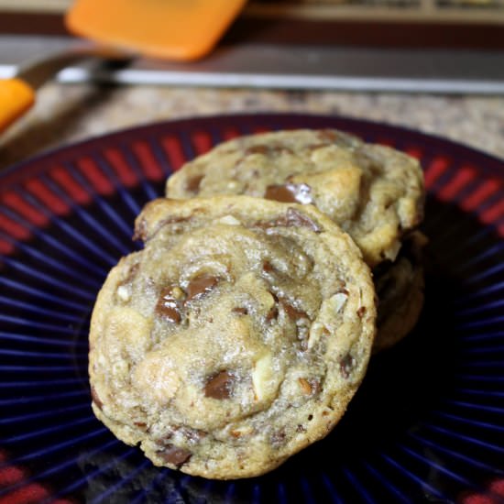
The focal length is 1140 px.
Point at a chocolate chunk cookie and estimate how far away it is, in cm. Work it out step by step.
Location: (229, 334)
Edges: (119, 438), (339, 229)
Span in the image = √((339 - 119)² + (438 - 229)²) = 303 px
Actual span ≈ 7.6 cm
Depth = focal length × actual span / span in the image = 1140 × 7.6 / 303 = 28.6 cm
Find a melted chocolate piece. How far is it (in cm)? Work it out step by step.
Location: (291, 221)
Edges: (256, 223), (319, 225)
Span in the image = √((319 - 256)² + (225 - 223)²) = 63 px
Actual span ≈ 1.7 cm
Depth = focal length × actual span / span in the image = 1140 × 1.7 / 63 = 30.8 cm
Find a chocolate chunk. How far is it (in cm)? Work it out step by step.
Location: (290, 193)
Edges: (266, 191), (311, 194)
Span in the image = √((311 - 266)² + (194 - 191)²) = 45 px
Actual span ≈ 1.2 cm
Depth = focal length × actual span / span in the image = 1140 × 1.2 / 45 = 30.4 cm
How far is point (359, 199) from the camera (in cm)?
31.3
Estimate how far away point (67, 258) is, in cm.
35.5
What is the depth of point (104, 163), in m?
0.386
